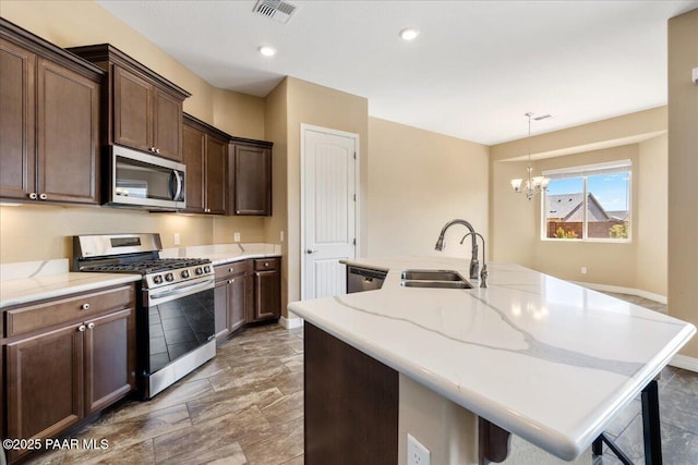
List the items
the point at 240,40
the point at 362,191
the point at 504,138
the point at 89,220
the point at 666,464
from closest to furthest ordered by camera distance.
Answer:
the point at 666,464
the point at 89,220
the point at 240,40
the point at 362,191
the point at 504,138

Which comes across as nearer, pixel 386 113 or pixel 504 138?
pixel 386 113

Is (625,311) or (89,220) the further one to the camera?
(89,220)

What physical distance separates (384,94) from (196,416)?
3.99m

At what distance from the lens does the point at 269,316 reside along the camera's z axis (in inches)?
148

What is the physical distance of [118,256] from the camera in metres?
2.57

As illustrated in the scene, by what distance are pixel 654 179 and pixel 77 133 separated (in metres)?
7.20

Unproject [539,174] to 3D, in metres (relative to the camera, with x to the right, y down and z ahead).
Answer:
(4.07, -1.23, 6.74)

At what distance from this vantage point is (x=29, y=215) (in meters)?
2.04

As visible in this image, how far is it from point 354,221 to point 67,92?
2.94 meters

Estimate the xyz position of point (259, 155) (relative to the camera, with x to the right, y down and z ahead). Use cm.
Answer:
(-112, -97, 395)

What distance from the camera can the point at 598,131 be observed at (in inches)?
205

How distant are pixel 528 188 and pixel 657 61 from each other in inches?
94.6

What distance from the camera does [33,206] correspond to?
6.77 ft

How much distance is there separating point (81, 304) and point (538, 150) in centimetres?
695

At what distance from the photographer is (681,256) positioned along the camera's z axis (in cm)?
266

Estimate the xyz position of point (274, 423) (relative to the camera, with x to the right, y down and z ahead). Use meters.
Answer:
(-0.46, 1.19, 1.96)

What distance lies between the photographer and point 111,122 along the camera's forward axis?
7.36ft

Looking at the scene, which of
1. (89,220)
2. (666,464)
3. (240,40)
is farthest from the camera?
(240,40)

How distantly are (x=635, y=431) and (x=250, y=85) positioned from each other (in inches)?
185

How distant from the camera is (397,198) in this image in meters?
5.40

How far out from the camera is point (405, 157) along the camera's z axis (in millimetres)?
5500

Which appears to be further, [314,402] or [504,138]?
[504,138]
